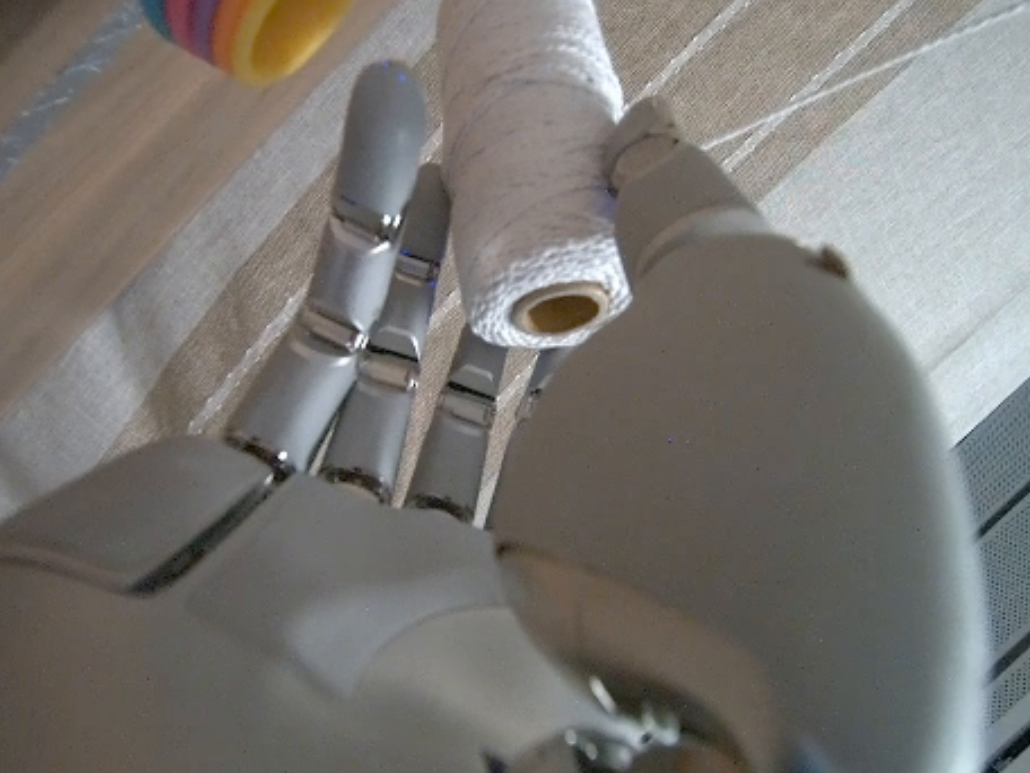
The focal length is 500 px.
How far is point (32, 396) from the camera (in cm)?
43.3
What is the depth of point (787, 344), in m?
0.06
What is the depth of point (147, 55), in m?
0.22
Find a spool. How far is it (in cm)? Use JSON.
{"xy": [527, 159], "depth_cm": 11.2}
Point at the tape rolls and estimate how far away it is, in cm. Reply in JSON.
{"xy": [258, 3], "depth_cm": 12.5}
